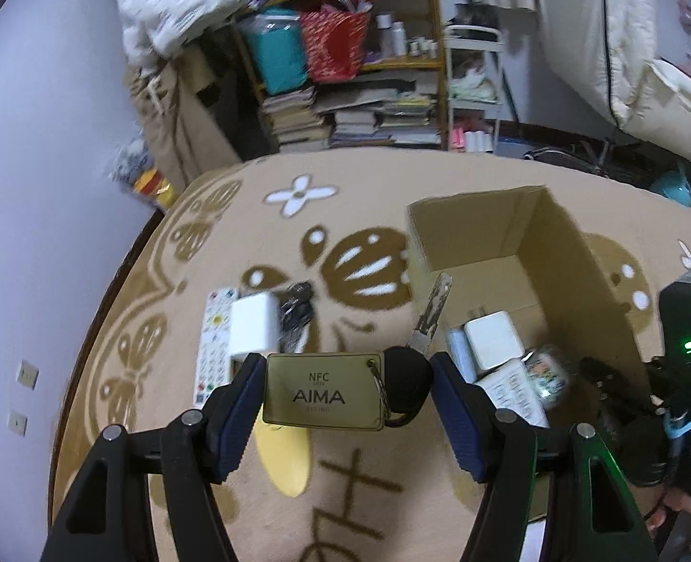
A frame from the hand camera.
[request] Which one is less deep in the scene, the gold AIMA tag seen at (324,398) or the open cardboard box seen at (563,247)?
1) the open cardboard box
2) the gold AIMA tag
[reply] 2) the gold AIMA tag
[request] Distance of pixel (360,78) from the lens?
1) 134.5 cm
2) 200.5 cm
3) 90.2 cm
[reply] 3) 90.2 cm
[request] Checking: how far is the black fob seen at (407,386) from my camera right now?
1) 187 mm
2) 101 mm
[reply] 2) 101 mm
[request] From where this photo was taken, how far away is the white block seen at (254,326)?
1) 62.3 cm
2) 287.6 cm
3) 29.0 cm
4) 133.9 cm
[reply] 3) 29.0 cm
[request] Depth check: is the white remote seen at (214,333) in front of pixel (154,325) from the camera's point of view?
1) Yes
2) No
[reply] 1) Yes
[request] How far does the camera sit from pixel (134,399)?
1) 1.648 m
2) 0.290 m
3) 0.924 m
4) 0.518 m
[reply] 2) 0.290 m
